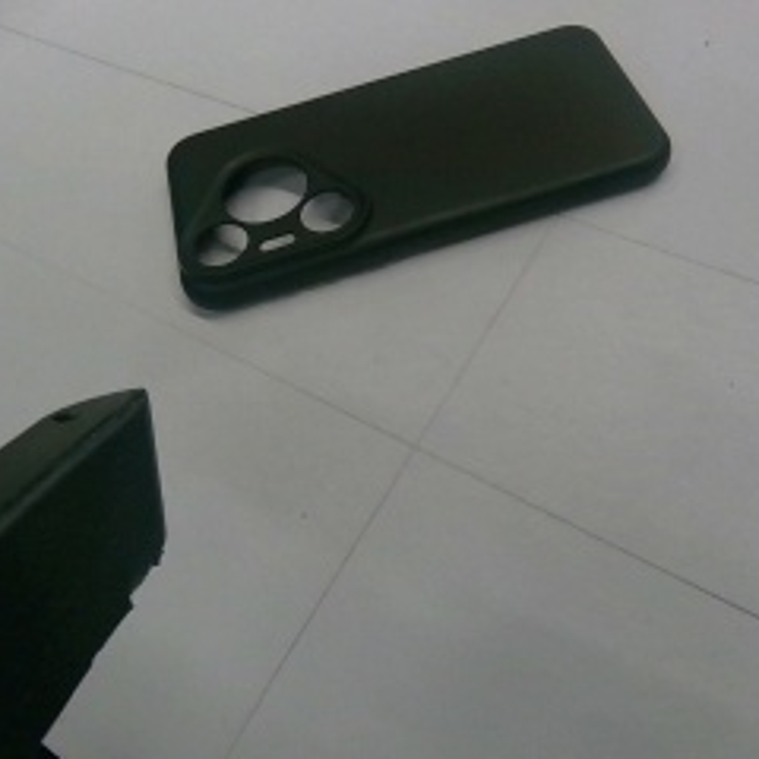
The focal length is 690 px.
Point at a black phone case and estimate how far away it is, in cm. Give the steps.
Location: (504, 134)
Edges: (177, 231), (638, 95)
Size in the image = √((638 - 177)² + (231 - 95)²) = 481 px
True size ≈ 16.4 cm
Distance from the camera = focal length × true size / size in the image = 690 × 16.4 / 481 = 23.5 cm
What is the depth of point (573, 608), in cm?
16.8
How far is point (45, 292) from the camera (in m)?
0.236
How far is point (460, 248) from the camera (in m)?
0.225
